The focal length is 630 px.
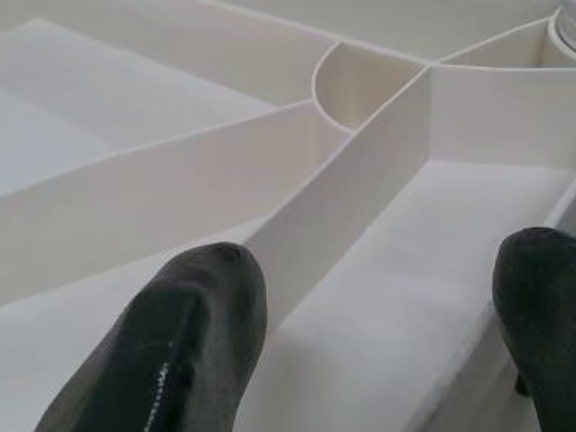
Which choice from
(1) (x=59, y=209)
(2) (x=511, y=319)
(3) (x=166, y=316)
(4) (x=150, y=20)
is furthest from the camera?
(4) (x=150, y=20)

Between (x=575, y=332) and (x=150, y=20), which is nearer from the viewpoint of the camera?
(x=575, y=332)

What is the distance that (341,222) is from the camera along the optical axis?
15.3 cm

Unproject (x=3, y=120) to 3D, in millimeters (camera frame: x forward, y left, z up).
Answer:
(228, 99, 34)

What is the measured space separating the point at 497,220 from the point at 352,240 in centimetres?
3.6

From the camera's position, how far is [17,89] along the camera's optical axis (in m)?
0.242

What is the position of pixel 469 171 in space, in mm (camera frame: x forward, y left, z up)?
(170, -50, 12)

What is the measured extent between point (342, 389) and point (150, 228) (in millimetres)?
66

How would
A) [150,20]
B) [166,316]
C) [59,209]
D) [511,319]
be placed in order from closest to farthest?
[166,316] → [511,319] → [59,209] → [150,20]

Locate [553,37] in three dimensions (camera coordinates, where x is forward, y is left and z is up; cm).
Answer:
(16.6, -7.1, 4.8)

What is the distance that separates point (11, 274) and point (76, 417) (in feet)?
0.338

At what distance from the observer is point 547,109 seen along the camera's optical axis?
6.20 inches

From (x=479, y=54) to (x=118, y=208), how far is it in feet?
0.352

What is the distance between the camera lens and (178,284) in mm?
78

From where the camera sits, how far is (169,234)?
0.532 ft

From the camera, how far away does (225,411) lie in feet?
0.267

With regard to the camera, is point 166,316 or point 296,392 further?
point 296,392

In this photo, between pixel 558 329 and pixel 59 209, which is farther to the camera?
pixel 59 209

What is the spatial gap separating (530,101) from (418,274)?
0.056 meters

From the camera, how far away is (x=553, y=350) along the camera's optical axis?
8.0 centimetres

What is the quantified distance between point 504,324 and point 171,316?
0.055 metres

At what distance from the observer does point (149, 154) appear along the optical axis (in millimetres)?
149

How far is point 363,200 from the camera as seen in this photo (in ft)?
0.518
